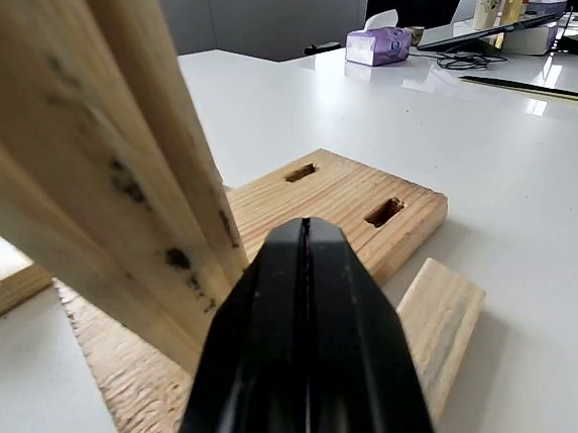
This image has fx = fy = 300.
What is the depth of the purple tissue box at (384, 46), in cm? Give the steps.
Physical span: about 14.9 cm
Edges: (346, 46), (410, 46)
Span in the image = 410 - 346 = 64 px
Distance from the camera = focal length * physical span / span in the image = 300 * 14.9 / 64 = 69.8 cm
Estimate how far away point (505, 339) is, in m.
0.167
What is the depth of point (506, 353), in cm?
16.0
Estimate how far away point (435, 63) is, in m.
0.696
